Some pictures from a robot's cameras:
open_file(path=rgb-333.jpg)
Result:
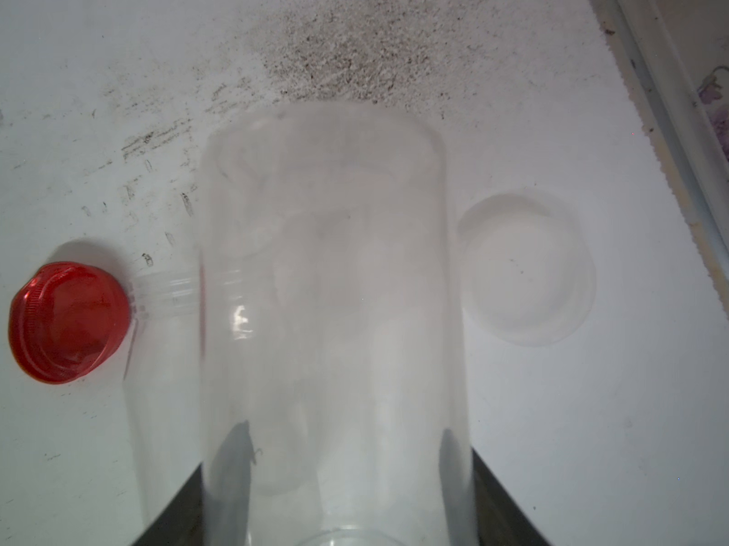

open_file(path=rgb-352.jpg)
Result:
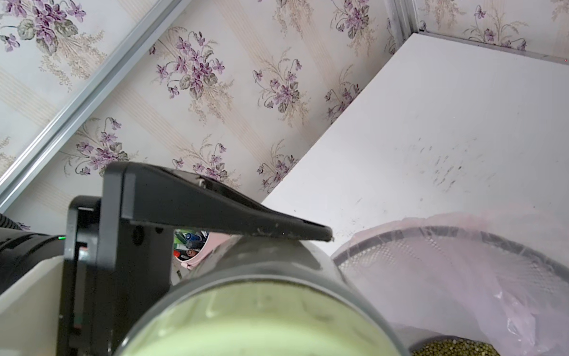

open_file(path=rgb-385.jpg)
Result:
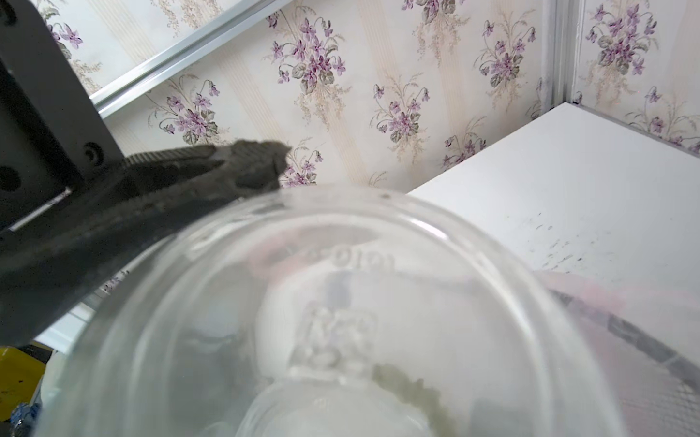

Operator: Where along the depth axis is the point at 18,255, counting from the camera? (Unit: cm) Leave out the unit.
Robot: 7.5
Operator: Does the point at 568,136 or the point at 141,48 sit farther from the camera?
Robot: point at 568,136
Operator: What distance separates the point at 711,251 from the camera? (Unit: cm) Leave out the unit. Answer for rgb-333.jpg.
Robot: 19.5
